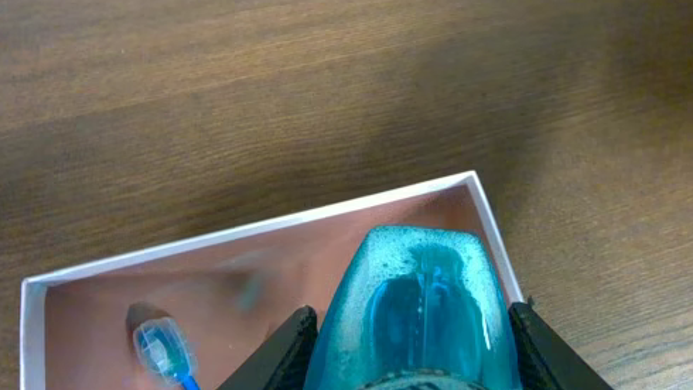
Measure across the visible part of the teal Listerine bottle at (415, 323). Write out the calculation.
Actual size: about 3.5 cm
Endpoints: (324, 323), (508, 323)
Size in pixels = 508 - 324 = 184 px
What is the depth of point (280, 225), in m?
0.21
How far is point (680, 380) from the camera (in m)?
0.28
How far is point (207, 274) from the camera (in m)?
0.27
